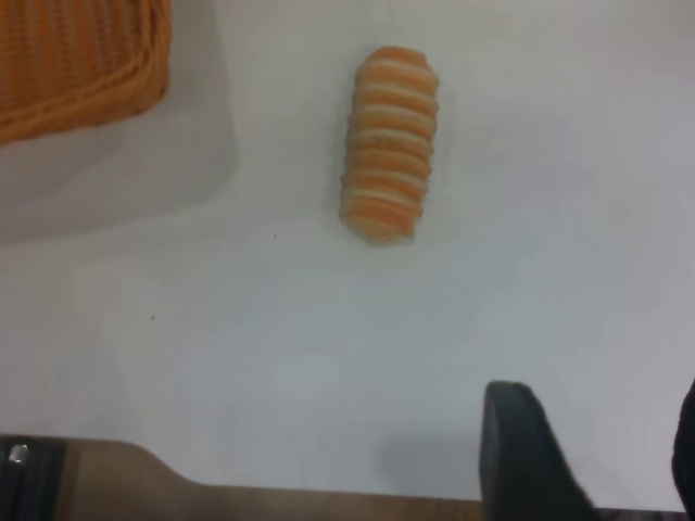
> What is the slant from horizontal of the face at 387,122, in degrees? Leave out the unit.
1
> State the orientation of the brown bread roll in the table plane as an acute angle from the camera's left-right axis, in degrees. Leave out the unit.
84
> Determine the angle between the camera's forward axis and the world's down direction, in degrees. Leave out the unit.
14
